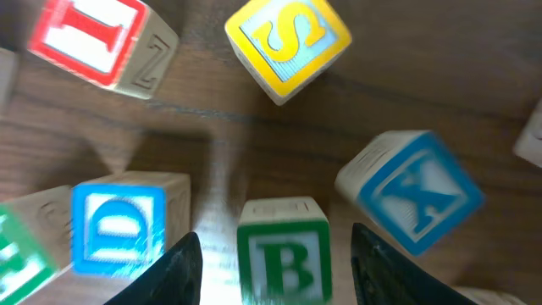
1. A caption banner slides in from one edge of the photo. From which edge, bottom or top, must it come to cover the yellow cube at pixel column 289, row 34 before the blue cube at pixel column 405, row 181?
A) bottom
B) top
B) top
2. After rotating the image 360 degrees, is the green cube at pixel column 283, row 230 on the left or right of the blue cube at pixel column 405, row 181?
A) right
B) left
B) left
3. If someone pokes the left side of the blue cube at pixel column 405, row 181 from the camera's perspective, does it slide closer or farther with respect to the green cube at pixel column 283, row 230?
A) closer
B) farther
B) farther
